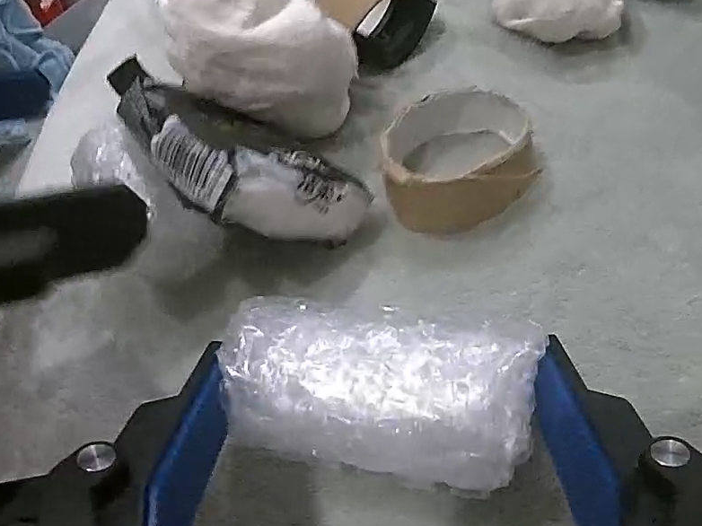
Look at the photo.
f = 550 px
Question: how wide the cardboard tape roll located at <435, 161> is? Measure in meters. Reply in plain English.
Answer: Width-wise, the cardboard tape roll located at <435, 161> comes in at 0.045 metres.

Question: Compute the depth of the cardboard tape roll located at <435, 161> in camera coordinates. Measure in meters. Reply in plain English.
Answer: Looking through the camera, the cardboard tape roll located at <435, 161> is about 0.182 metres away.

